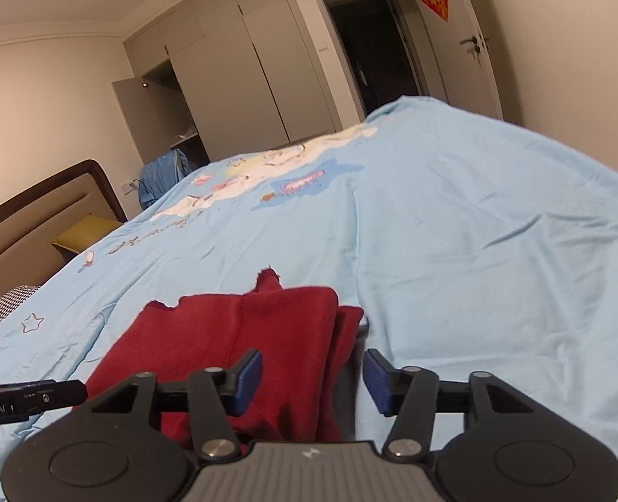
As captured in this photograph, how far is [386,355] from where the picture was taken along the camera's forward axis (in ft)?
0.722

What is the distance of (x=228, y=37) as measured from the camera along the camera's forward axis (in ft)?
7.701

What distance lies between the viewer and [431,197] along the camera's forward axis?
16.97 inches

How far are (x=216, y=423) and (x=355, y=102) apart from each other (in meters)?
2.851

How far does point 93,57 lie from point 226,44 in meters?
1.328

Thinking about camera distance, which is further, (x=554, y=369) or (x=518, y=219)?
(x=518, y=219)

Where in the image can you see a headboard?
(31, 214)

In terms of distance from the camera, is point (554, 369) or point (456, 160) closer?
point (554, 369)

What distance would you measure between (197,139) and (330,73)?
151.2 centimetres

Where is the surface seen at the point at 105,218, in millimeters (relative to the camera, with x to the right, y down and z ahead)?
(-1422, -260, 1891)

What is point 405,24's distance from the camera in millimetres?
3098

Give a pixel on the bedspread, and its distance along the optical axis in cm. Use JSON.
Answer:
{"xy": [480, 239], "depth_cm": 30.6}

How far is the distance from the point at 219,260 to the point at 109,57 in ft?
10.611

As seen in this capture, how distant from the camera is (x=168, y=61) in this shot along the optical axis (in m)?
2.562

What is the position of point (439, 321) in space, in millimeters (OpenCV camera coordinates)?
(104, 55, 234)

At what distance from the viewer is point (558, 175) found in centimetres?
34.4

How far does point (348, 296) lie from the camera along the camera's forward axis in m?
0.312

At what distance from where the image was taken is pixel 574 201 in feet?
0.922

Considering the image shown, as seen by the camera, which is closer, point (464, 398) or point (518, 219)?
point (464, 398)
